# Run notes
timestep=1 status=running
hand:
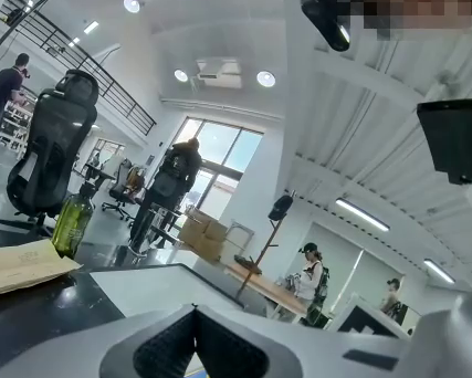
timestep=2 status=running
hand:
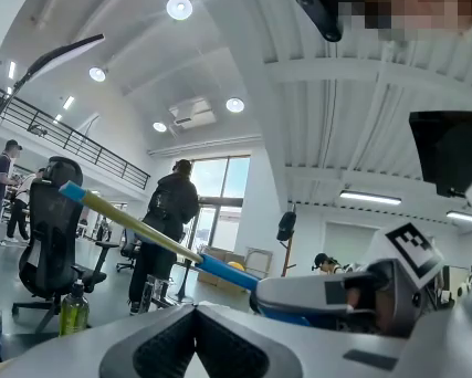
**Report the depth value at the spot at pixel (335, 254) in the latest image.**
Approximately 4.04 metres.

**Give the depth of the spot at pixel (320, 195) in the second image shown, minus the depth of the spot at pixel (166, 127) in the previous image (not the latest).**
-1.96 metres.

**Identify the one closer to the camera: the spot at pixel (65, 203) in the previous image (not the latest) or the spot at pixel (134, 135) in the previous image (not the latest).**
The spot at pixel (65, 203) in the previous image (not the latest).

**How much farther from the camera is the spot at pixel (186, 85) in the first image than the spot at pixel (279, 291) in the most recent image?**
5.80 metres.

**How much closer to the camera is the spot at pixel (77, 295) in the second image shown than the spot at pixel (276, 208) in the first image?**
1.39 metres.

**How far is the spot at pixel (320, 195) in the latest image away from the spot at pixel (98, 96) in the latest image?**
Approximately 7.20 metres.

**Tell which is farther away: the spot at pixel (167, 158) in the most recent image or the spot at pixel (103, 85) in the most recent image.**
The spot at pixel (167, 158) in the most recent image.

